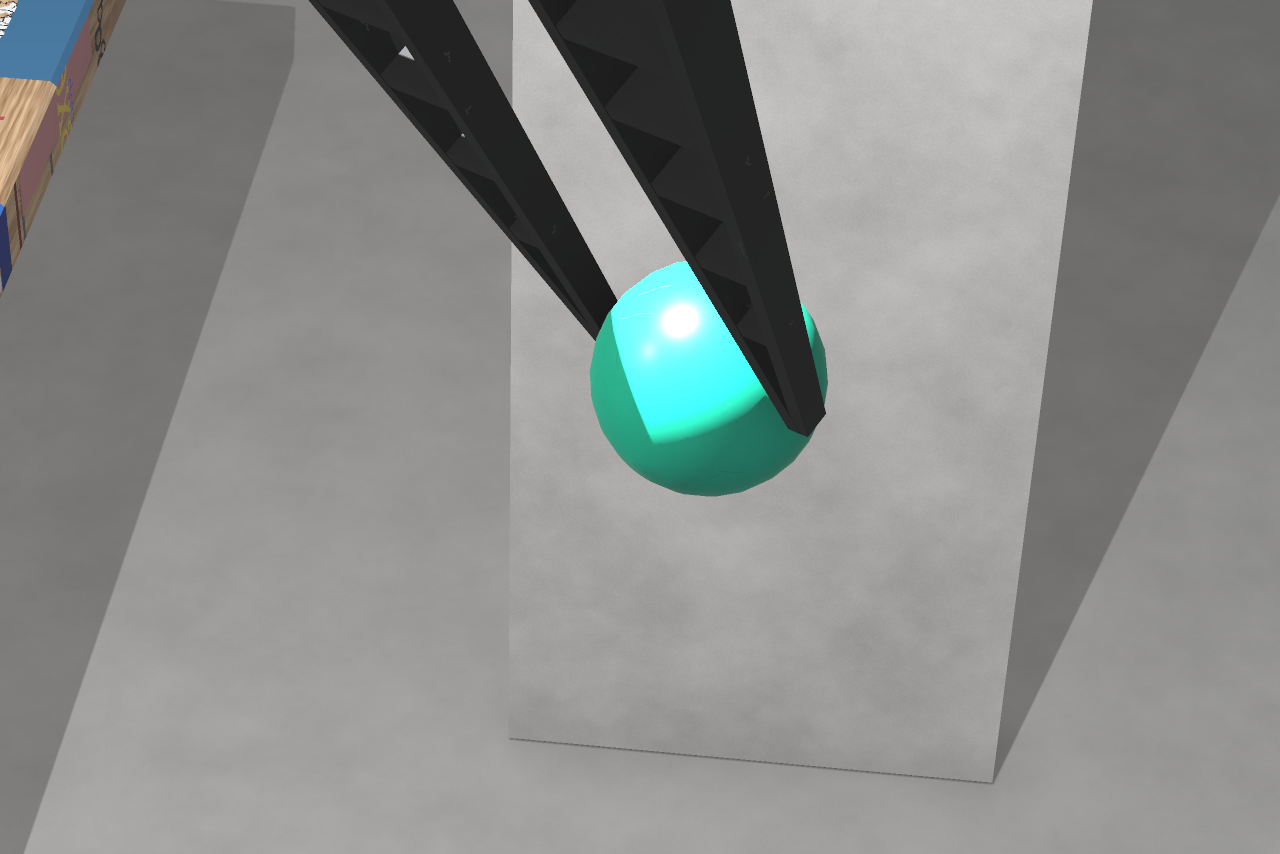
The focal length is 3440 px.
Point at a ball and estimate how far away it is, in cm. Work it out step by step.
Position in the image: (688, 391)
Edges: (614, 307), (751, 487)
Span in pixels = √((751 − 614)² + (487 − 307)²) = 226 px
Physical span ≈ 3.7 cm
Distance = focal length × physical span ÷ span in pixels = 3440 × 3.7 ÷ 226 = 56.3 cm
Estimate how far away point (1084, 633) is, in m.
1.870
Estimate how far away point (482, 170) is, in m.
0.554
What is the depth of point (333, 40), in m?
2.319
